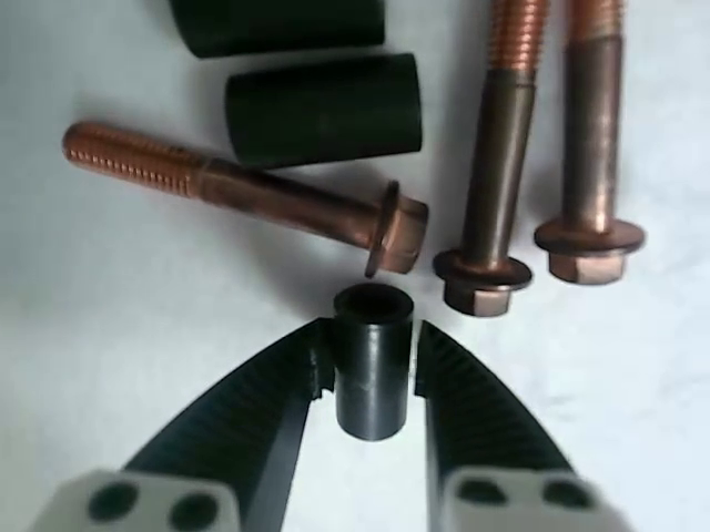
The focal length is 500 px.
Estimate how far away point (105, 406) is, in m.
0.140
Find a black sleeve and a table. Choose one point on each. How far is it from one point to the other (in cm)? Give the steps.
Black sleeve: at (374, 382), depth ≈ 11.3 cm
Table: at (112, 311), depth ≈ 12.6 cm
Offset across the image ≈ 6.7 cm
Depth offset = 12.6 - 11.3 = 1.3 cm
Straight-line distance = √(offset across the image² + depth offset²) = √(6.7² + 1.3²) = 6.8 cm
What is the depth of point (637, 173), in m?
0.106
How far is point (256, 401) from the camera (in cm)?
9.8
